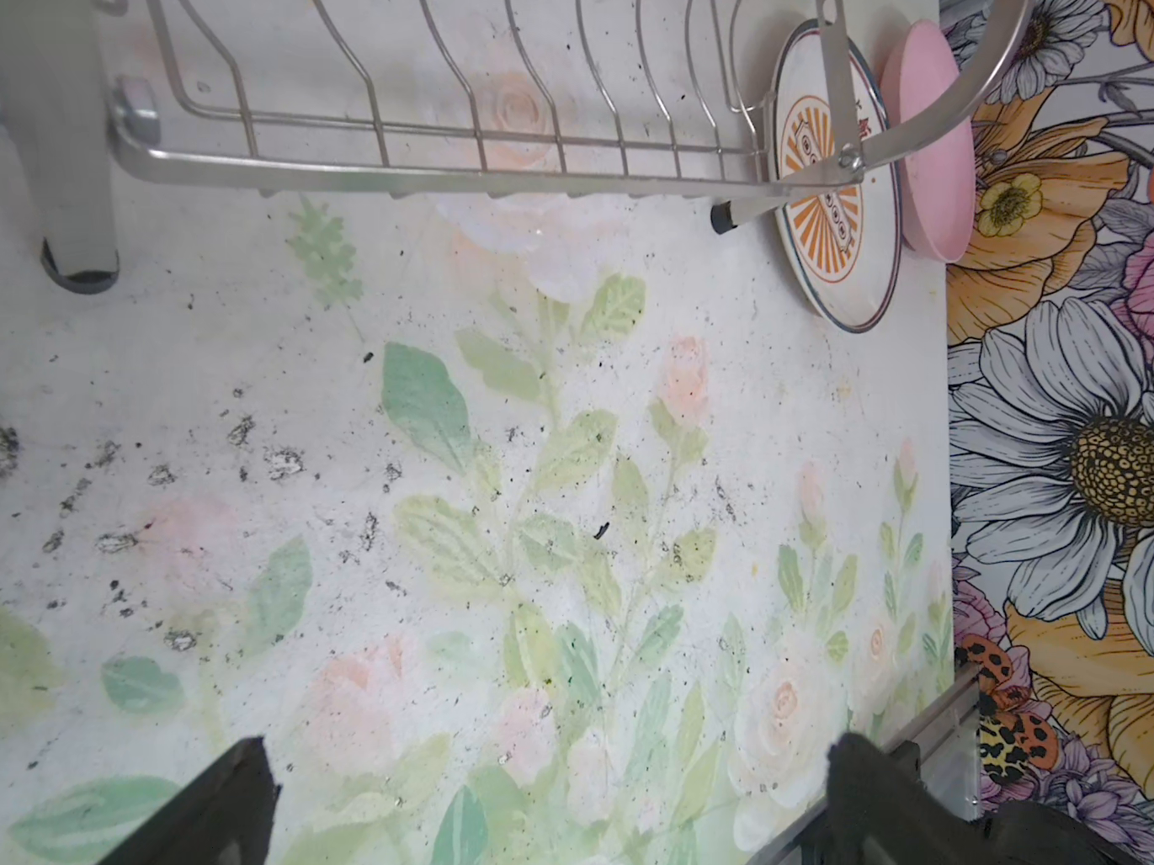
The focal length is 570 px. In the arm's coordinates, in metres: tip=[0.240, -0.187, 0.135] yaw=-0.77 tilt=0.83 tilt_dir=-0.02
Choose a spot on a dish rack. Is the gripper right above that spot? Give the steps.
Dish rack: at (678, 140)
Going straight down, the gripper lands at: (315, 631)
Gap right in the picture ≈ 0.188 m
Gap up in the picture ≈ 0.227 m
Picture right, in the arm's axes = (cos(yaw), sin(yaw)) = (cos(-0.77), sin(-0.77)) = (0.718, -0.696)
Picture up, in the arm's axes = (-sin(yaw), cos(yaw)) = (0.696, 0.718)
Move = gap right × picture right + gap up × picture up = 0.188 × (0.718, -0.696) + 0.227 × (0.696, 0.718) = (0.293, 0.032) m
New position = tip + move = (0.240, -0.187) + (0.293, 0.032) = (0.533, -0.155) m
Length of the move = √(0.293² + 0.032²) = 0.295 m
Lined up (within 0.02 m)? 0.295 ≥ 0.02, so no
